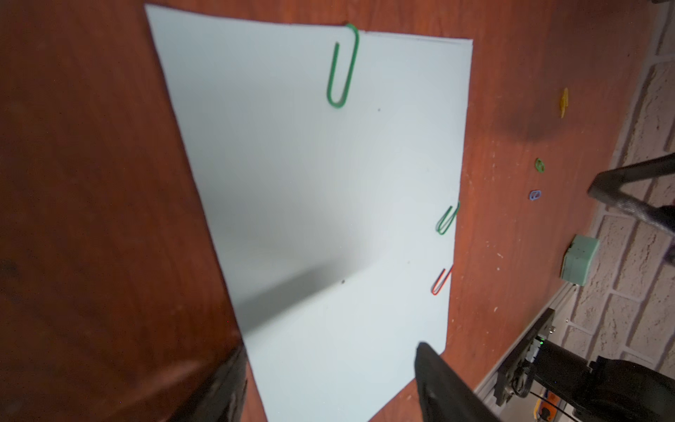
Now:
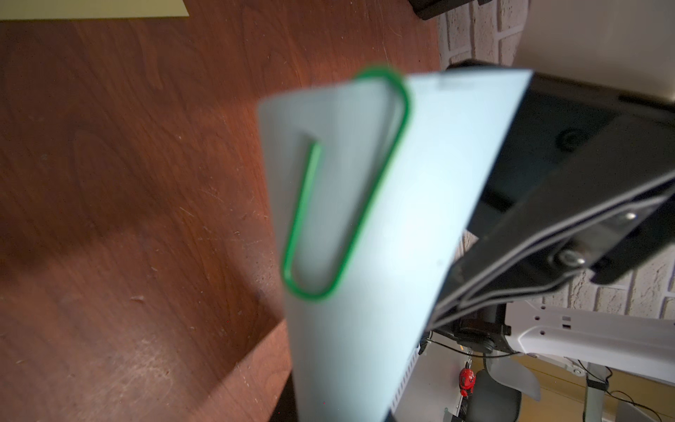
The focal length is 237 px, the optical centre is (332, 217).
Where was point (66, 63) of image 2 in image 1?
out of view
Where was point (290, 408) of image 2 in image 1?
on the gripper
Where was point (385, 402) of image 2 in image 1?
moved
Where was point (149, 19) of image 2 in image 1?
out of view
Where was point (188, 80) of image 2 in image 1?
out of view
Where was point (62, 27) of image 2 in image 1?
out of view
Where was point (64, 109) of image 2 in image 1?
out of view
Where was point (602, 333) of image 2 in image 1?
out of view
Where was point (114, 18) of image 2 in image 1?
out of view
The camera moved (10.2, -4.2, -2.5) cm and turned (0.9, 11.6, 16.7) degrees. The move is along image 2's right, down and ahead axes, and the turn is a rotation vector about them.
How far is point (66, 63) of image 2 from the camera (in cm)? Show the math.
Same point in image 1: out of view, so can't triangulate
Depth: about 11.4 cm
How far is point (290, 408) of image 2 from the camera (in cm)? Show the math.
Same point in image 1: it moves with the camera, so can't triangulate
Depth: about 6.3 cm
